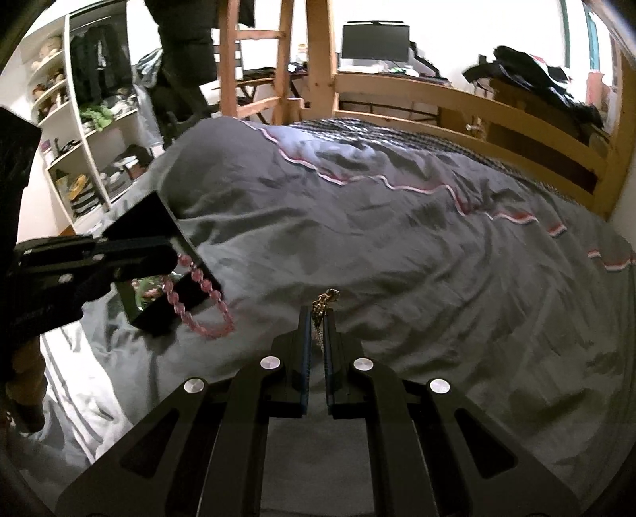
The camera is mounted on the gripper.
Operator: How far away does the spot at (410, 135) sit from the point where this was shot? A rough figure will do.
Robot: 66 centimetres
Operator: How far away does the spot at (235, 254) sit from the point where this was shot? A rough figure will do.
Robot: 31 centimetres
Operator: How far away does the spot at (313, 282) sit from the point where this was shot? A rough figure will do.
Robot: 25 centimetres
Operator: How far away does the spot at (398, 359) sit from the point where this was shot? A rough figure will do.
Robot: 22 centimetres
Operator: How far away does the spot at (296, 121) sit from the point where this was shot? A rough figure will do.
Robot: 86 centimetres
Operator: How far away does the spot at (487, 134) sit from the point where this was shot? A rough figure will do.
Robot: 60 centimetres
